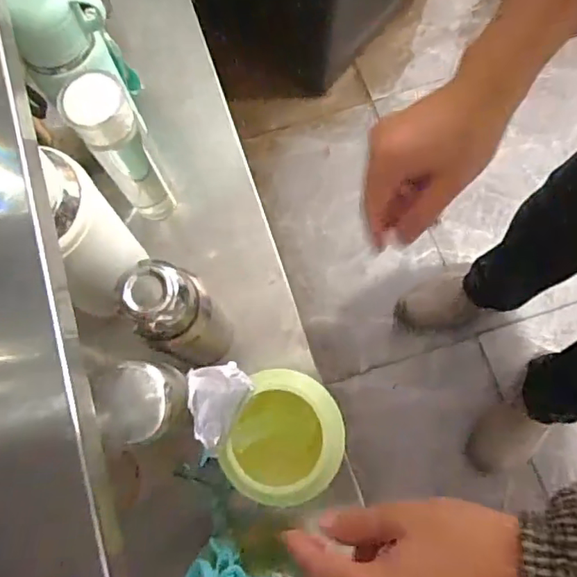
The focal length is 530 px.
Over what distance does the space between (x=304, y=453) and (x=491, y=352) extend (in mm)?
762

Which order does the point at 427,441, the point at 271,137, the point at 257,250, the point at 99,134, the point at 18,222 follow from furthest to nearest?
the point at 271,137 → the point at 427,441 → the point at 257,250 → the point at 99,134 → the point at 18,222

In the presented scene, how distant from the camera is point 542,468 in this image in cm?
110.3

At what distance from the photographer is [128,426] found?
1.168 feet

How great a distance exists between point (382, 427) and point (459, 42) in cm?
92.0

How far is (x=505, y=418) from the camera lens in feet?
3.587

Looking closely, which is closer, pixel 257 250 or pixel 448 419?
pixel 257 250

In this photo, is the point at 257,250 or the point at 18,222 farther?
the point at 257,250

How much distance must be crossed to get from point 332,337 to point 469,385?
0.290 metres

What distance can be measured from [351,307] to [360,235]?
0.535ft

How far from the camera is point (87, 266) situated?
0.496 m

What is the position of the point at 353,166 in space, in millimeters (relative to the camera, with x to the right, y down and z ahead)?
(146, -278, 1201)

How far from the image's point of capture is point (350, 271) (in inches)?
44.30

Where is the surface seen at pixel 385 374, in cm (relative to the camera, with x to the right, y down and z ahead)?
(19.8, 17.4, 111.4)

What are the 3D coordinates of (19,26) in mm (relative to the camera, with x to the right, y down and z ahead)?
(-229, -224, 430)

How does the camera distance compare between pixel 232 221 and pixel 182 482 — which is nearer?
pixel 182 482

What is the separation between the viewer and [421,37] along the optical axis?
125.8 centimetres

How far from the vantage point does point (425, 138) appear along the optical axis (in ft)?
1.267

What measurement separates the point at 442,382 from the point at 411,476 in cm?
19.6

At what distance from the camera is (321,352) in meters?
1.108

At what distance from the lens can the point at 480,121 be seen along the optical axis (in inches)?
14.87

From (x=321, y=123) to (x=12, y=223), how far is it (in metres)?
0.981

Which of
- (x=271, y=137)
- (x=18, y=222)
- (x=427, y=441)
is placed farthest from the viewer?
(x=271, y=137)
